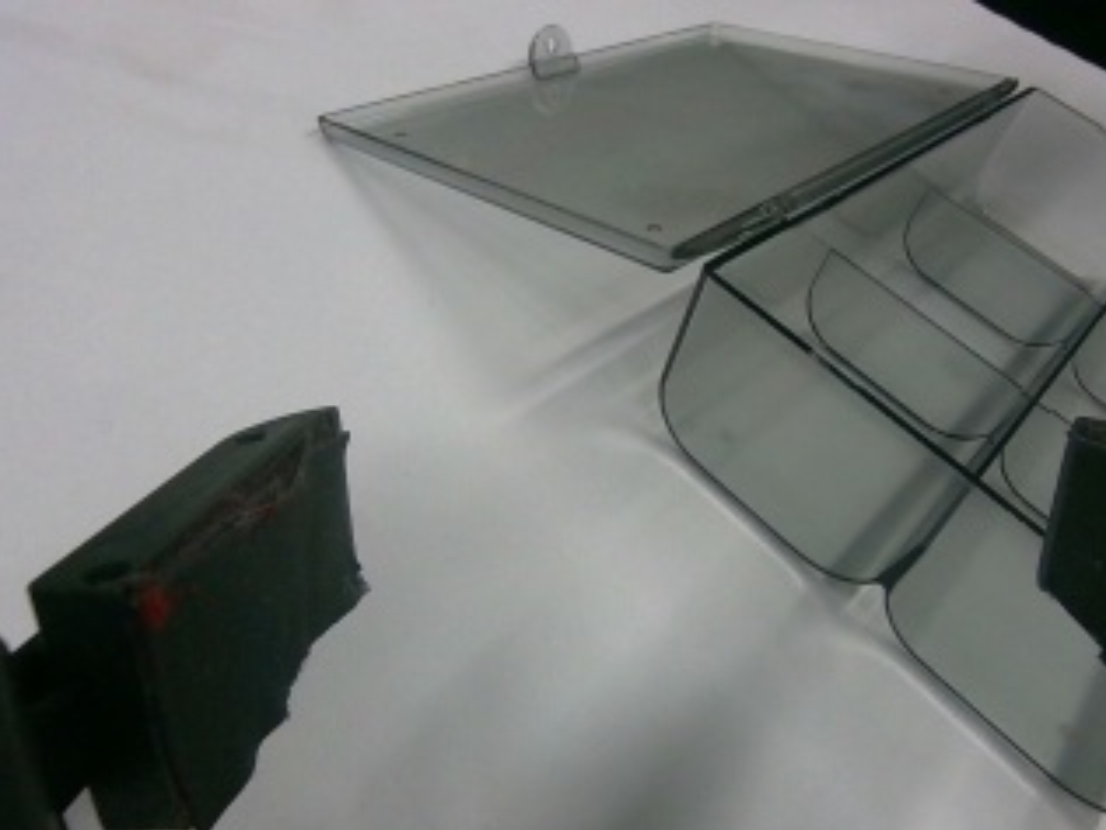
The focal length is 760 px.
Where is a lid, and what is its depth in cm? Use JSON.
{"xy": [666, 141], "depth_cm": 25.3}
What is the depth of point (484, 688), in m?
0.126
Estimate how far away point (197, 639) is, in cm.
6.3
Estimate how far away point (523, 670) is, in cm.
12.9
